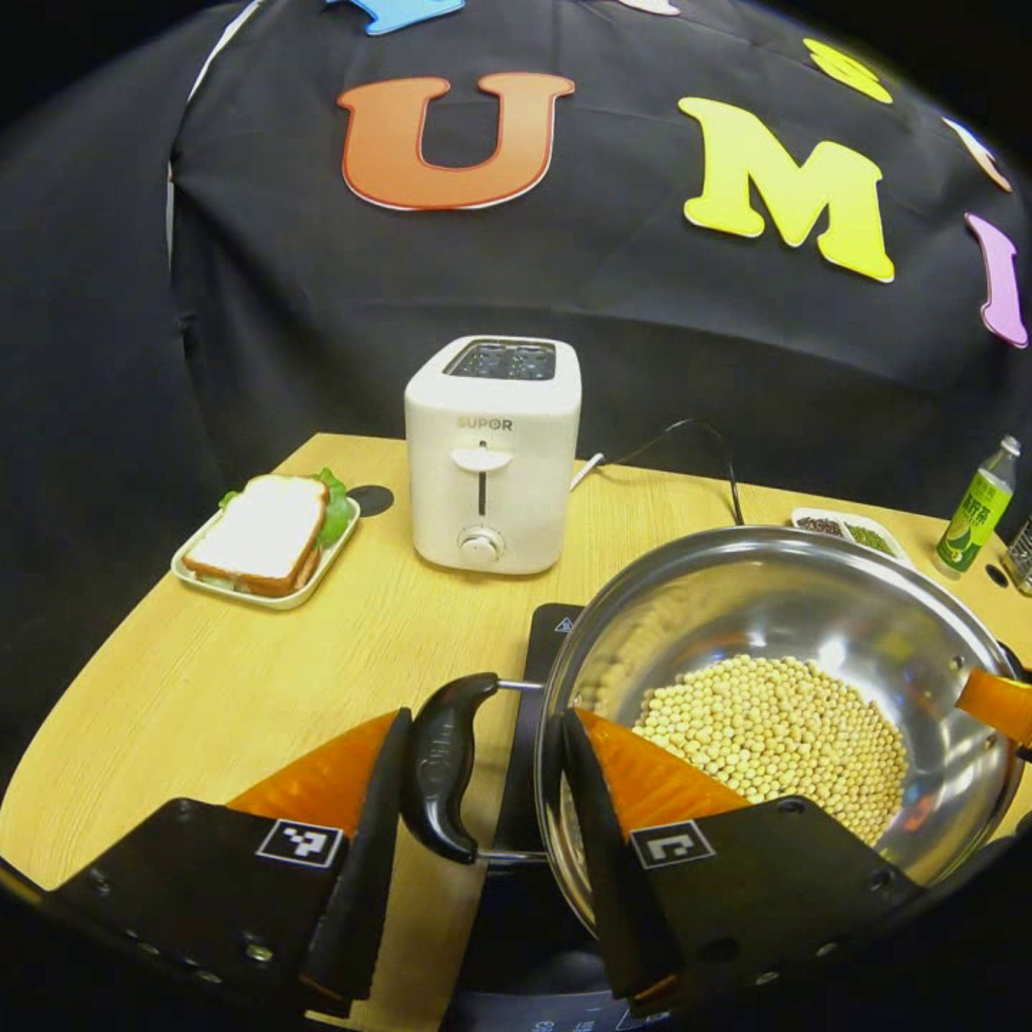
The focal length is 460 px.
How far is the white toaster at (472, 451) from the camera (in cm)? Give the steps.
Real size ~ 10.5 cm
Endpoints: (408, 446), (573, 460)
Size in the image = sqrt((573 - 408)**2 + (460 - 446)**2) = 166 px
Depth = focal length * real size / size in the image = 460 * 10.5 / 166 = 29.1 cm
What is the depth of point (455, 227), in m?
0.429
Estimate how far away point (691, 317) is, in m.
0.478
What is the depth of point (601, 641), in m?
0.180
